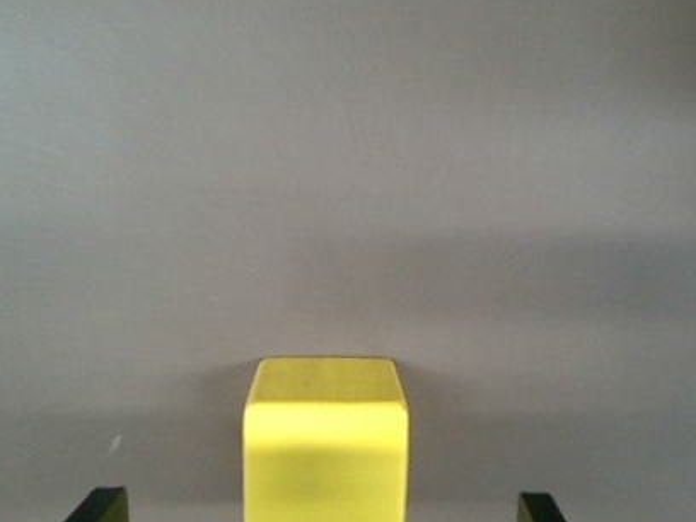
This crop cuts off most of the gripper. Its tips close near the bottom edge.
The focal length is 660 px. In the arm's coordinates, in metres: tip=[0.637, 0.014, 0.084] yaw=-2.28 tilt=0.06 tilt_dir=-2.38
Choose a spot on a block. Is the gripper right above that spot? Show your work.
Block: pixel (324, 418)
Going straight down, the gripper lands at: (328, 448)
Error right in the image ≈ -0.001 m
Error up in the image ≈ 0.009 m
Image right, in the arm's axes = (cos(yaw), sin(yaw)) = (cos(-2.28), sin(-2.28)) = (-0.651, -0.759)
Image up, in the arm's axes = (-sin(yaw), cos(yaw)) = (0.759, -0.651)
Move = error right · image right + error up · image up = -0.001 · (-0.651, -0.759) + 0.009 · (0.759, -0.651) = (0.007, -0.005) m
New position = tip + move = (0.637, 0.014) + (0.007, -0.005) = (0.644, 0.009) m
Distance to move = √(0.007² + (-0.005)²) = 0.009 m
Lined up (within 0.02 m)? 0.009 < 0.02, so yes
